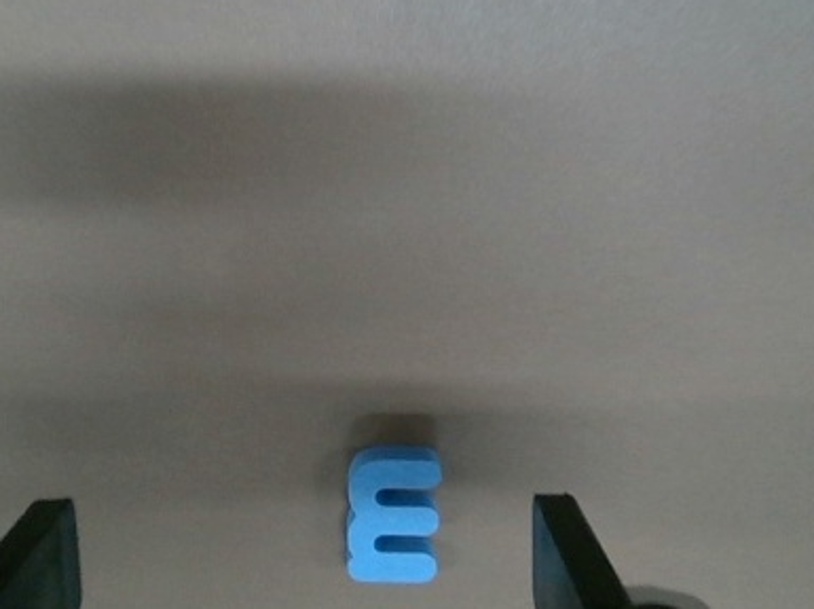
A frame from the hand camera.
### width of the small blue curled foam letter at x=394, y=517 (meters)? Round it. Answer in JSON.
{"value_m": 0.02}

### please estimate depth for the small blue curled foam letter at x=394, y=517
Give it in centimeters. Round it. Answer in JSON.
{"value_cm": 21}

